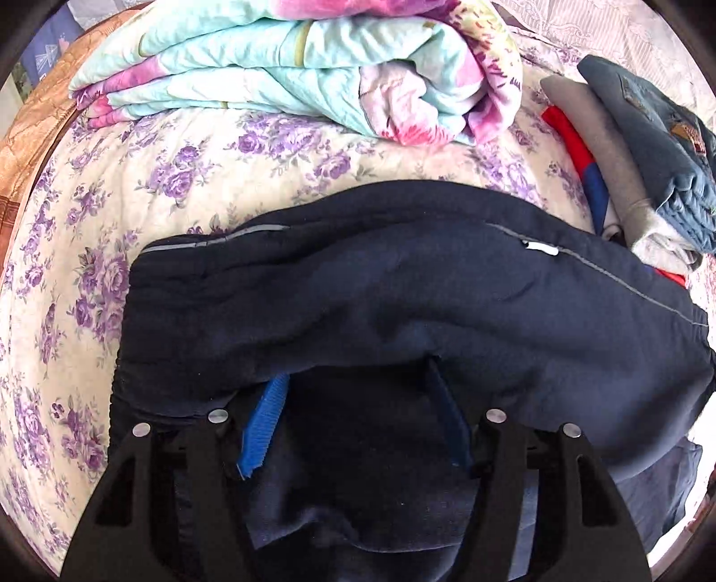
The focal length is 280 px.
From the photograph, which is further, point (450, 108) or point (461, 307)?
point (450, 108)

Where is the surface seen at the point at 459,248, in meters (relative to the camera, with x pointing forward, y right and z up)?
(0.111, 0.044, 0.020)

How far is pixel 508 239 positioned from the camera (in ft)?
0.40

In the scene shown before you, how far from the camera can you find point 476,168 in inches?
5.78

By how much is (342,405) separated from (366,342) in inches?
1.21

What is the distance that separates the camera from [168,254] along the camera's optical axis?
0.11 metres

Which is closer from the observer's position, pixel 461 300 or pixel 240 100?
pixel 461 300

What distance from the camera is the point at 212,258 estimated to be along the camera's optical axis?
0.11 meters

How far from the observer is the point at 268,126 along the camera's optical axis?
0.502ft

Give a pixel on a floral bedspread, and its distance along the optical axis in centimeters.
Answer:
[188,179], 13.5 centimeters

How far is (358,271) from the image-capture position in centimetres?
10.3

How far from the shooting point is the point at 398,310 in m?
0.10

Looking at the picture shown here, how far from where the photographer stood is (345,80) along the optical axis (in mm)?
129

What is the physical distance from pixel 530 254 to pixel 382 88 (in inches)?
4.92

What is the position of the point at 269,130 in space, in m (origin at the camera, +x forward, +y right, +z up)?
(0.152, -0.057, 0.108)

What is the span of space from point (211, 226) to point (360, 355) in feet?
0.34

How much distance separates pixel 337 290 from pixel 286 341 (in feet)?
0.09

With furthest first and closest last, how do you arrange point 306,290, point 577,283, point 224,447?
point 577,283
point 306,290
point 224,447

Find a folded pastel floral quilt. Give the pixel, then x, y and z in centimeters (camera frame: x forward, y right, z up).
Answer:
[291,66], at (12.6, -4.0, 14.3)
